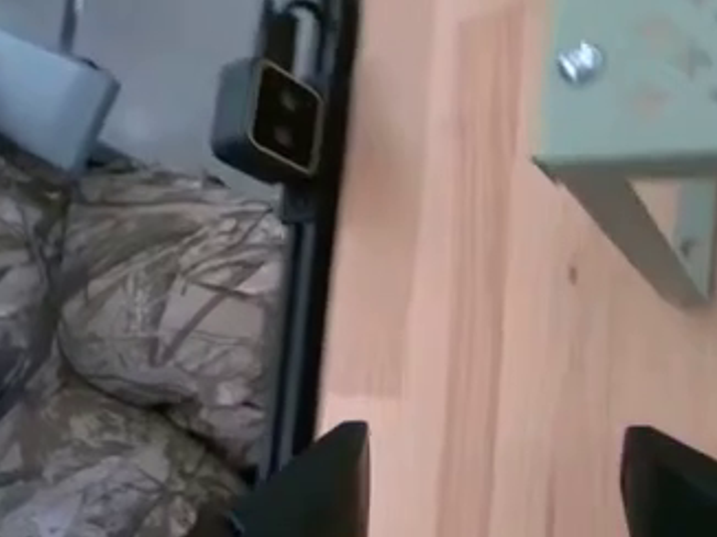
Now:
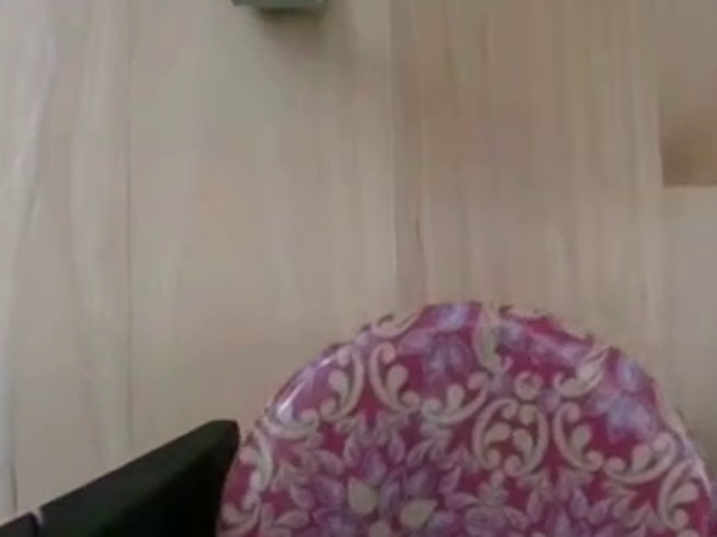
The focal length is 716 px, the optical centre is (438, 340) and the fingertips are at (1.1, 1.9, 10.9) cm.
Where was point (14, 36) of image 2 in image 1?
[562, 308]
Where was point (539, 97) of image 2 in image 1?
out of view
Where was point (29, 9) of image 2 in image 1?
[570, 297]
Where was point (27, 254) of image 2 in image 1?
[563, 402]
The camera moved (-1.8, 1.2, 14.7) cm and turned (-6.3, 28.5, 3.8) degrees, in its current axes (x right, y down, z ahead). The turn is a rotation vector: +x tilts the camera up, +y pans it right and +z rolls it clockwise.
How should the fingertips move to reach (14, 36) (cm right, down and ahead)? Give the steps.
Same point in image 1: (562, 308)
Lens distortion: small
Without the rotation = (562, 308) rotated by (6.3, -28.5, -3.8) degrees = (190, 228)
Shift in y = 228 - 36 = 192 px
Pixels from centre = 228 - 340 = -112 px
Depth = (focal length * move down - pixels from centre * move ahead) / shift = (716 * 1.2 - (-112) * 14.7) / 192 = (859.2 - (-1646.4)) / 192 = 2505.6 / 192 = 13.0 cm
Right of the camera = (x - centre x) * depth / focal length = (14 - 438) * 13.0 / 716 = -7.7 cm
Down from the camera = (y - centre y) * depth / focal length = (36 - 340) * 13.0 / 716 = -5.5 cm
Offset = (right, down, depth) - fingertips = (-7.7, -5.5, 13.0) - (1.1, 1.9, 10.9) = (-8.8, -7.4, 2.1) cm
Between the fingers? no
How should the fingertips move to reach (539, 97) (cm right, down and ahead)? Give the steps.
Same point in image 1: out of view, so can't triangulate
Depth by eye: about 12.5 cm
Right of the camera = (x - centre x) * depth / focal length = (539 - 438) * 12.5 / 716 = 1.8 cm
Down from the camera = (y - centre y) * depth / focal length = (97 - 340) * 12.5 / 716 = -4.2 cm
Offset = (right, down, depth) - fingertips = (1.8, -4.2, 12.5) - (1.1, 1.9, 10.9) = (0.7, -6.1, 1.6) cm
Between the fingers? no
